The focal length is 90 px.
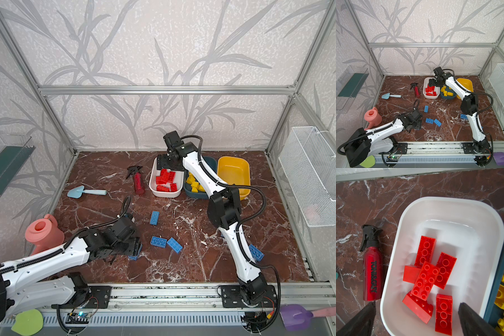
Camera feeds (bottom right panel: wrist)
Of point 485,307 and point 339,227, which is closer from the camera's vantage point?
point 485,307

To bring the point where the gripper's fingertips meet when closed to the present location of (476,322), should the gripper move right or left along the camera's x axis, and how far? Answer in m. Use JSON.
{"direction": "right", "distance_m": 0.045}

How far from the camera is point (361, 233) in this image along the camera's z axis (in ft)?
0.94

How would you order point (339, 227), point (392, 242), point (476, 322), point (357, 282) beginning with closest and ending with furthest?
point (476, 322)
point (392, 242)
point (357, 282)
point (339, 227)

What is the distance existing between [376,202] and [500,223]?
0.971ft

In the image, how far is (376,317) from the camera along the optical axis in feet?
0.84

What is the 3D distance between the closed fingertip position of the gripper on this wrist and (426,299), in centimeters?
9.2

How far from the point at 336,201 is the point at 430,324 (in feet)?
1.53

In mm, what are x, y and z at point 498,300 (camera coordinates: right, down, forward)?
(131, 76, 164)

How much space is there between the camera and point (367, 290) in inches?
8.32

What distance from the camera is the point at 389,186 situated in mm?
266

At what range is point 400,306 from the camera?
0.679 ft

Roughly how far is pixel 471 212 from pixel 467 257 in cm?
8.1

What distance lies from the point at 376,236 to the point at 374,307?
0.619ft

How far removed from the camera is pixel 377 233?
0.24 meters

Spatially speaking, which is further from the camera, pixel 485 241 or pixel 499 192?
pixel 499 192

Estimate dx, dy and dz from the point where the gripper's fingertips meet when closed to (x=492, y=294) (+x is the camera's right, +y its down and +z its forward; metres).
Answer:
(0.103, 0.003, 0.038)

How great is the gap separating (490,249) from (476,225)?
5.4cm

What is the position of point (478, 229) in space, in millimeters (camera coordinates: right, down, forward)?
(109, -39, 183)

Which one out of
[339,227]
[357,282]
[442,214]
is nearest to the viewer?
[442,214]

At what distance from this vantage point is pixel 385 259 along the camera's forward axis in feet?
0.85

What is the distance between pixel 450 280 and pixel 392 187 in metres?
0.28

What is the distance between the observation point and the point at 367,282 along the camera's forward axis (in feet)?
0.70

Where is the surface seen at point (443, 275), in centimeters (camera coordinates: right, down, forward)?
(4.6, 4.5, 19.2)

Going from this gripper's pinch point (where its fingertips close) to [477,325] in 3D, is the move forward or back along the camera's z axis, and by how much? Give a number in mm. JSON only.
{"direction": "back", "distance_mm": 26}

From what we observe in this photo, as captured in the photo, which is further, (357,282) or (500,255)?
(357,282)

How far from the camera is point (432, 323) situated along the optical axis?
205mm
